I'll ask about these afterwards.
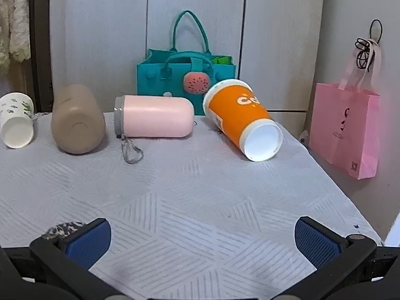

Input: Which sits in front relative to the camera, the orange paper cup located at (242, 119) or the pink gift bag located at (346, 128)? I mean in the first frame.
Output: the orange paper cup
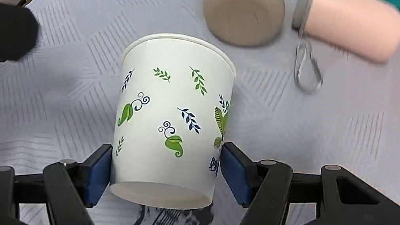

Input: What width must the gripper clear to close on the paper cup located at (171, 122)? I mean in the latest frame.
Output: 51 millimetres
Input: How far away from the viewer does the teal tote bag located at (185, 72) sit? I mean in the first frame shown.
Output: 799 millimetres
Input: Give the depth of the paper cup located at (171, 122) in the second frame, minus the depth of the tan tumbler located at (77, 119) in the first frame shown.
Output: -208 millimetres
